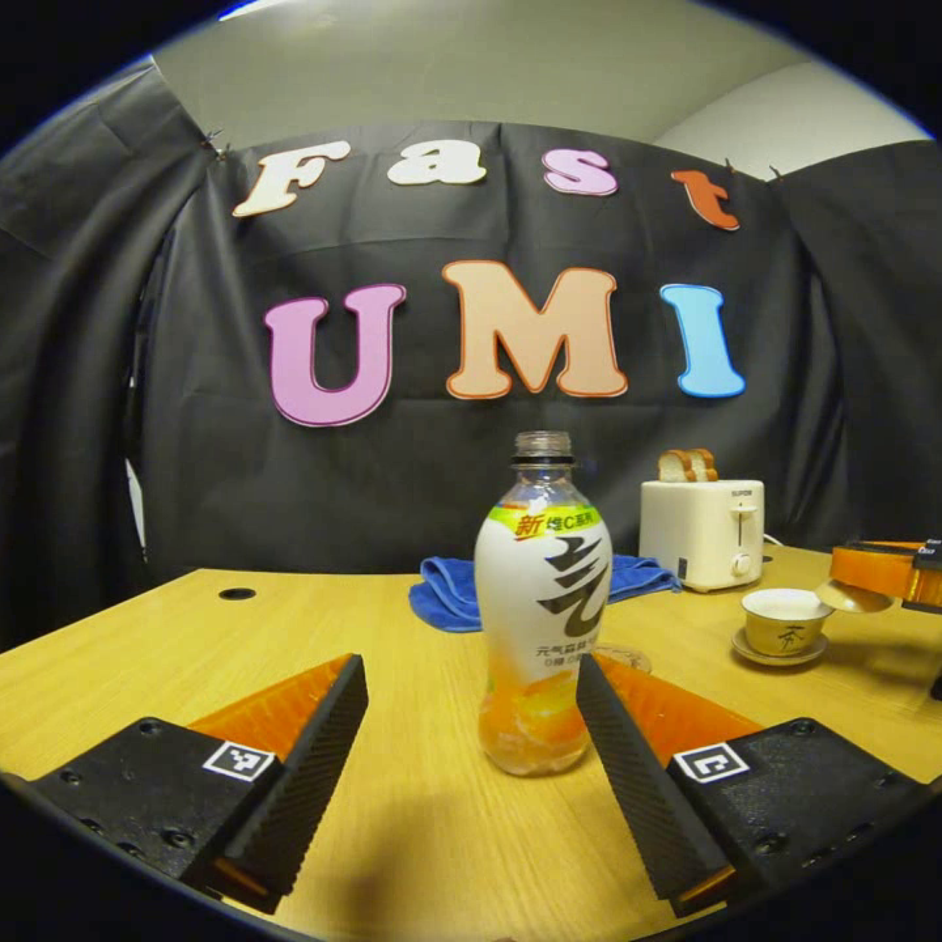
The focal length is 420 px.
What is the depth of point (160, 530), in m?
0.659
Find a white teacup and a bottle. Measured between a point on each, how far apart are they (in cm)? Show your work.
White teacup: pixel (786, 612), depth ≈ 27.3 cm
Bottle: pixel (543, 540), depth ≈ 16.6 cm
Gap in the image plane ≈ 25.9 cm
Depth gap = 27.3 - 16.6 = 10.7 cm
Straight-line distance = sqrt(gap in the image plane^2 + depth gap^2) = sqrt(25.9^2 + 10.7^2) = 28.0 cm
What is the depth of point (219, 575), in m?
0.635
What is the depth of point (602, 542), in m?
0.171
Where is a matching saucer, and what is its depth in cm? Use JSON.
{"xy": [741, 645], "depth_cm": 29.7}
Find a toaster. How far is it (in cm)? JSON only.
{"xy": [700, 514], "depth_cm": 53.8}
